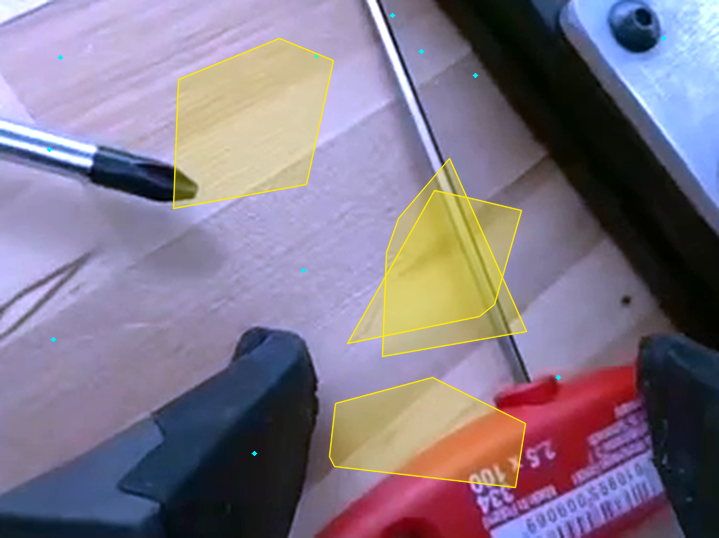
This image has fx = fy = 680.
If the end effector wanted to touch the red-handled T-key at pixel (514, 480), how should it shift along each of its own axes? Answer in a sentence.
In the tool frame, the red-handled T-key at pixel (514, 480) is offset from the fingertips by 0.4 cm right, 1.1 cm down and 1.7 cm back.

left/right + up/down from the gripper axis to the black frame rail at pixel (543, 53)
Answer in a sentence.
For a straight-on approach to the black frame rail at pixel (543, 53), shift the end effector 1.3 cm right and 4.5 cm up.

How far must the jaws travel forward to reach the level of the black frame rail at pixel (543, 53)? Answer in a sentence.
Depth-wise, along the approach, the black frame rail at pixel (543, 53) lies in front of the fingers by 2.7 cm.

